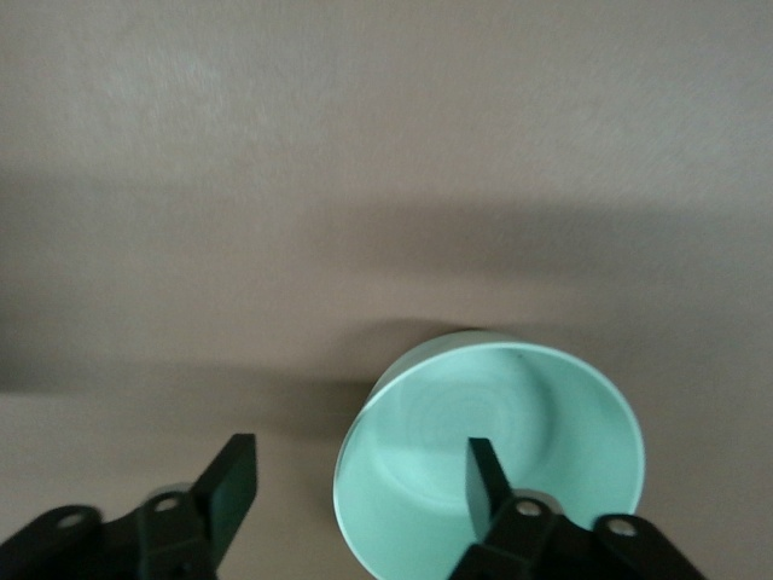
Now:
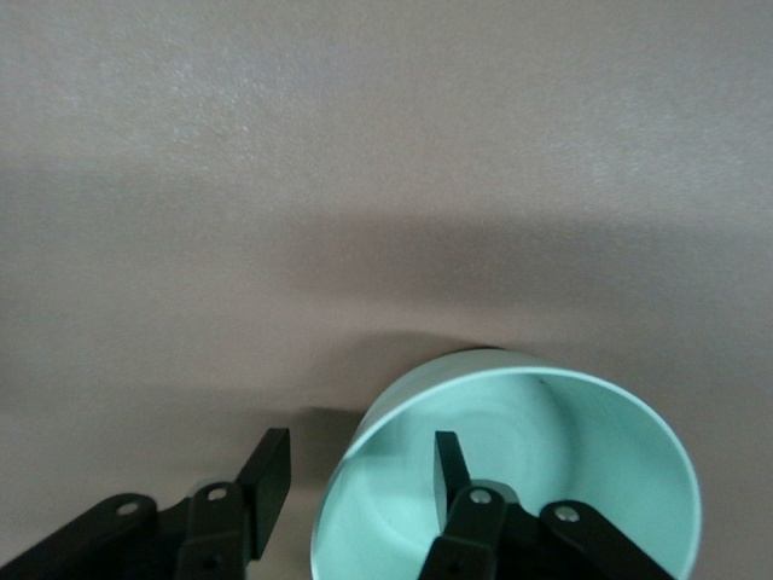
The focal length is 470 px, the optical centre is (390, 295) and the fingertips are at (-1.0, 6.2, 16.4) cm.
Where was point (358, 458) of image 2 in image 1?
[368, 420]
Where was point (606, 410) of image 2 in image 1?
[572, 379]
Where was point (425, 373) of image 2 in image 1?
[421, 350]
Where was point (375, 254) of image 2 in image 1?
[378, 245]
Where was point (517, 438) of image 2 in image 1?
[501, 405]
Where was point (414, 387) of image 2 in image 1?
[412, 361]
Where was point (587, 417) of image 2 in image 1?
[559, 387]
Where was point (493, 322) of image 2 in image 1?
[478, 306]
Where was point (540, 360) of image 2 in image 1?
[518, 338]
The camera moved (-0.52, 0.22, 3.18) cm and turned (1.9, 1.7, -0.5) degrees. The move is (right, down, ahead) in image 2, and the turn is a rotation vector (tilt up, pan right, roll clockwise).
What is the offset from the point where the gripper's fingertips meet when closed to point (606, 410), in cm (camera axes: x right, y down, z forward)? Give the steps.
In image 1: (572, 379)
Lens distortion: small
With the camera's turn undone = (572, 379) rotated by (-1.9, -1.7, 0.5) degrees = (556, 396)
Parallax in x = 556 − 606 = -50 px
Pixels from centre = 556 − 390 = 166 px
Depth = (focal length × move right − pixels from centre × move ahead) / parallax = (470 × (-0.52) − 166 × 3.18) / (-50) = (-244.4 − 527.88) / (-50) = -772.28 / (-50) = 15.4 cm
Right of the camera = (x − centre x) × depth / focal length = (606 − 390) × 15.4 / 470 = 7.1 cm
Down from the camera = (y − centre y) × depth / focal length = (410 − 295) × 15.4 / 470 = 3.8 cm
Offset = (right, down, depth) − fingertips = (7.1, 3.8, 15.4) − (-1.0, 6.2, 16.4) = (8.1, -2.4, -1.0) cm
Between the fingers? no
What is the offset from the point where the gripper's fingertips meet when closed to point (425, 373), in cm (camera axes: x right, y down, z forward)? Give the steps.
In image 1: (421, 350)
Lens distortion: small
With the camera's turn undone = (421, 350) rotated by (-1.9, -1.7, 0.5) degrees = (407, 366)
Parallax in x = 407 − 425 = -18 px
Pixels from centre = 407 − 390 = 17 px
Depth = (focal length × move right − pixels from centre × move ahead) / parallax = (470 × (-0.52) − 17 × 3.18) / (-18) = (-244.4 − 54.06) / (-18) = -298.46 / (-18) = 16.6 cm
Right of the camera = (x − centre x) × depth / focal length = (425 − 390) × 16.6 / 470 = 1.2 cm
Down from the camera = (y − centre y) × depth / focal length = (373 − 295) × 16.6 / 470 = 2.8 cm
Offset = (right, down, depth) − fingertips = (1.2, 2.8, 16.6) − (-1.0, 6.2, 16.4) = (2.2, -3.4, 0.2) cm
Between the fingers? no
